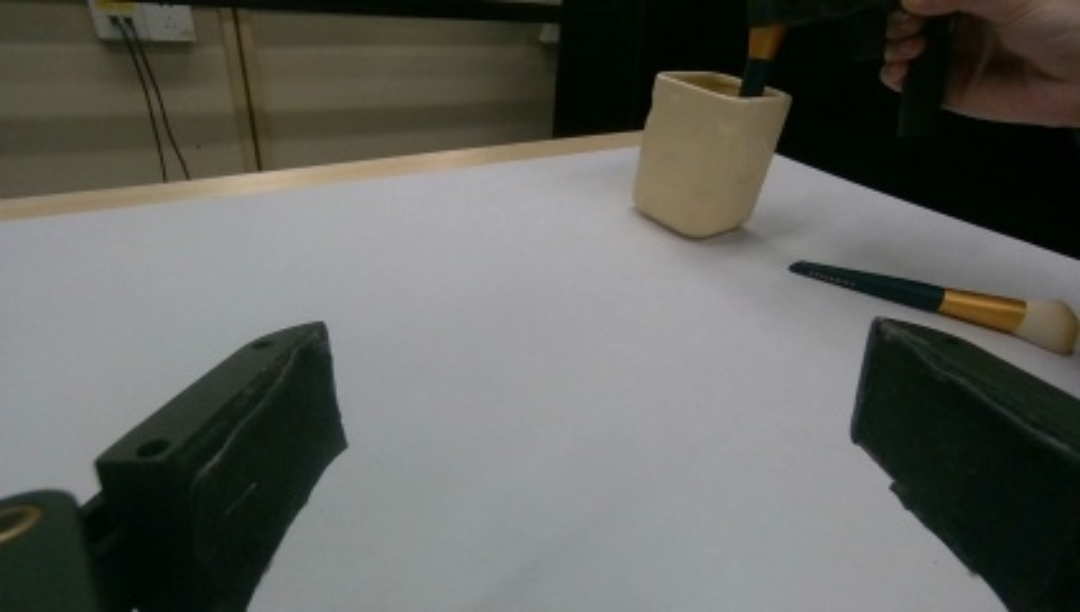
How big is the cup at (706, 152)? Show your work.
Real size ≈ 13.5 cm
Edges: (686, 236), (726, 75)
Size in the image = √((726 − 686)² + (236 − 75)²) = 166 px
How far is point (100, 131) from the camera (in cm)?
118.4
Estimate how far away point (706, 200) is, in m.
0.410
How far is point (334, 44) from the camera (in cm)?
141.5
